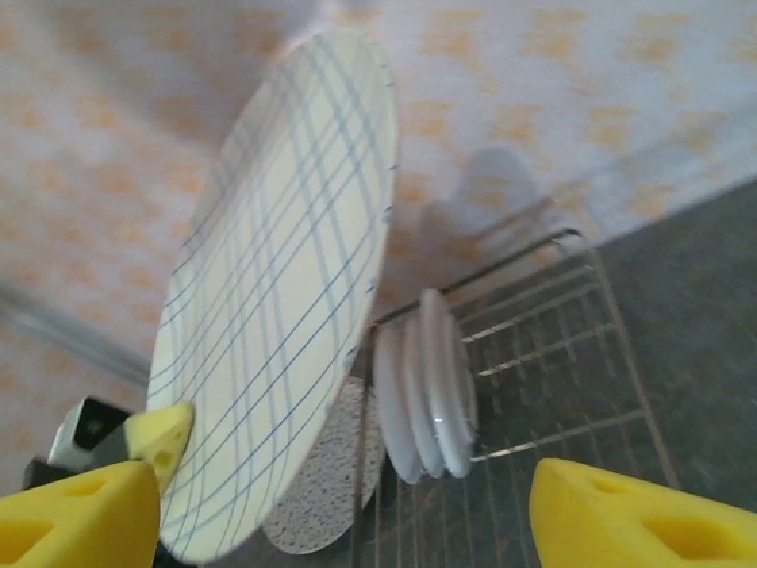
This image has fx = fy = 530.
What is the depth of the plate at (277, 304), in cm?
22.3
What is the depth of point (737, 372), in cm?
48.9
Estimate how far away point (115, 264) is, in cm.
80.1
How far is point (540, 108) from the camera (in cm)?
55.3
